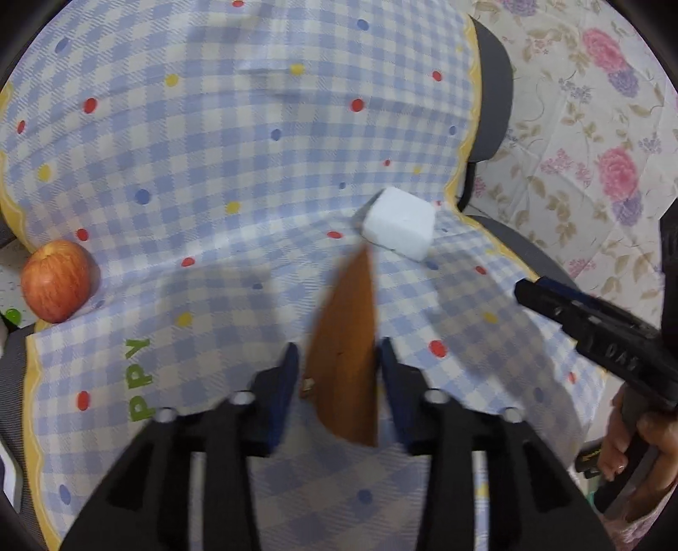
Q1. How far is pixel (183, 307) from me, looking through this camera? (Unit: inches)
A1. 6.5

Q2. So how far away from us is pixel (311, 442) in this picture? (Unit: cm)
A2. 11.8

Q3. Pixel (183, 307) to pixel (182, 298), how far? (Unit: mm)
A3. 11

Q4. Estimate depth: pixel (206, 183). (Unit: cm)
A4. 19.8

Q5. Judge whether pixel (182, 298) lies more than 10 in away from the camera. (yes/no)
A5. no

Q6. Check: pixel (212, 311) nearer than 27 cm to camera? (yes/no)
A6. yes

